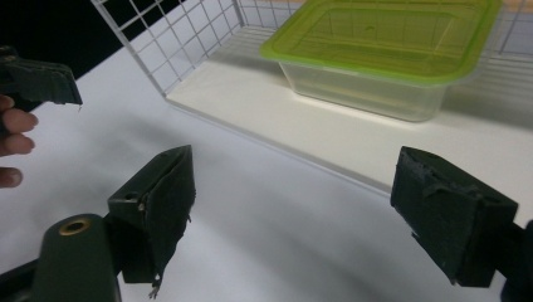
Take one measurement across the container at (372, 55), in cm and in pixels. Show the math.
Actual size ≈ 13.1 cm
Opposite edges: (278, 61), (479, 61)
Size in pixels = 479 - 278 = 201 px
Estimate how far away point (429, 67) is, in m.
0.17
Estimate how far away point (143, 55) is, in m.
0.43
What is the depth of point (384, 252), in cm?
16.9
